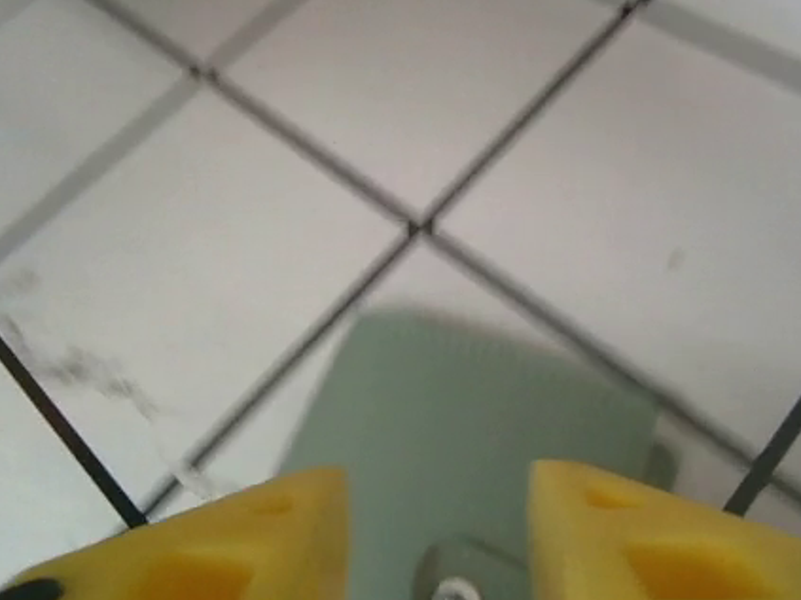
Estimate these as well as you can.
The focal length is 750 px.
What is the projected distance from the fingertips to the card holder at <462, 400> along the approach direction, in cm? about 6.8 centimeters
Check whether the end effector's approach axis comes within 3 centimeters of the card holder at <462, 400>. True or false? false
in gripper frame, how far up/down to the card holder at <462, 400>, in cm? down by 4.0 centimeters
